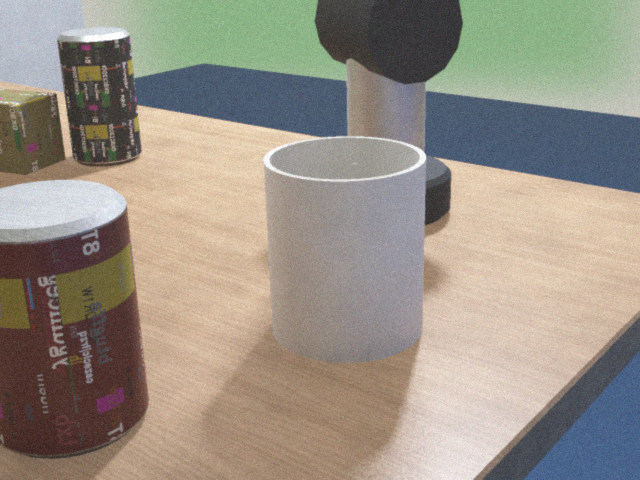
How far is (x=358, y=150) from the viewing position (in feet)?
1.66

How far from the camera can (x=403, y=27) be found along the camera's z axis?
1.953ft

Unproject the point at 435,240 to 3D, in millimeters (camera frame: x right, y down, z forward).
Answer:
(83, 0, 623)

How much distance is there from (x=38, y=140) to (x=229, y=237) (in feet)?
0.91

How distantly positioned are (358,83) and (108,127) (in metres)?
0.29

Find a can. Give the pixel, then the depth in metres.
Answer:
(67, 320), 0.362 metres

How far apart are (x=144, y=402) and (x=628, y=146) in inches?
167.35

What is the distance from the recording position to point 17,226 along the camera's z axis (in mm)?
351

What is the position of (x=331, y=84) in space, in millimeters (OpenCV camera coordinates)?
(79, -1070, 5954)

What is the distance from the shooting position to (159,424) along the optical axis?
1.349 ft

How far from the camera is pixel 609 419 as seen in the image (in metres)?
2.08

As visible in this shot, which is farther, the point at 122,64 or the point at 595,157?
the point at 595,157

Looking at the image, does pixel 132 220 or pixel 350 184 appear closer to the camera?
pixel 350 184

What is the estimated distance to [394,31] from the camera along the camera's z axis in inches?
23.36

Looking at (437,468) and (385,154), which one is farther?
(385,154)

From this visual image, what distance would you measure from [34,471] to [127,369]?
5.9 centimetres

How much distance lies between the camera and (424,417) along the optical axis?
0.41 meters

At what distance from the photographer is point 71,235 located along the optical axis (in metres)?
0.35
